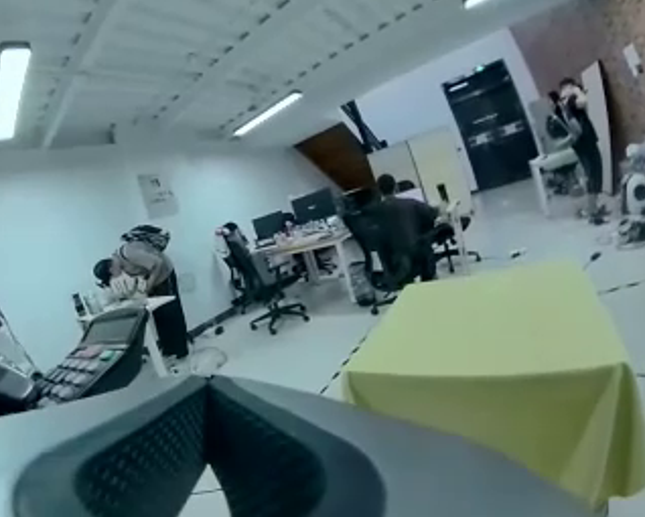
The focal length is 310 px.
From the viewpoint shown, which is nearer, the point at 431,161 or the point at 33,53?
the point at 33,53

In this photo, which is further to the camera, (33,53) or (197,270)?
(197,270)

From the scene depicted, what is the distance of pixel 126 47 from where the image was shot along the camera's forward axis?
1.783 m

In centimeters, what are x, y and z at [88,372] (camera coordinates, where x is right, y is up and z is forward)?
(-15.6, -8.6, 16.6)

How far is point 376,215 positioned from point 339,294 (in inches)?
62.01

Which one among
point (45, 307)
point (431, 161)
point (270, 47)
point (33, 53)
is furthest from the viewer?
point (431, 161)

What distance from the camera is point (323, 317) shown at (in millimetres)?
3199

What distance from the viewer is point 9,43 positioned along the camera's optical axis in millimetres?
788

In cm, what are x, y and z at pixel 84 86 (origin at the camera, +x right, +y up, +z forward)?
(-203.6, 159.6, 192.4)

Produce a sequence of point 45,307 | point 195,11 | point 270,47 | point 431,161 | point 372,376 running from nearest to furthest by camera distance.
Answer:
point 372,376 < point 195,11 < point 45,307 < point 270,47 < point 431,161

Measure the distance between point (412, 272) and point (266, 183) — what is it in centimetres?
345.5

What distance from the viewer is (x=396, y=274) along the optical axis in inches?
95.94

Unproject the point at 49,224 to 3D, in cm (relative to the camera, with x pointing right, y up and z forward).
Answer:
(-264.4, 31.3, 220.0)

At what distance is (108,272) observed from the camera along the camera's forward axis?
2492mm

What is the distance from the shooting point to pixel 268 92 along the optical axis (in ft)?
12.924

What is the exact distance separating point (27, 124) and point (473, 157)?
8919mm

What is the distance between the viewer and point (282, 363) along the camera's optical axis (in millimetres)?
2378

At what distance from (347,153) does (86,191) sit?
16.036ft

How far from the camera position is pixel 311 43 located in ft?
9.972

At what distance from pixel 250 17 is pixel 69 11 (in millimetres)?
1507

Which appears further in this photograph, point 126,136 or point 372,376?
point 126,136

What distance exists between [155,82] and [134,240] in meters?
1.672

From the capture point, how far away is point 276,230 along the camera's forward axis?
4.365 meters
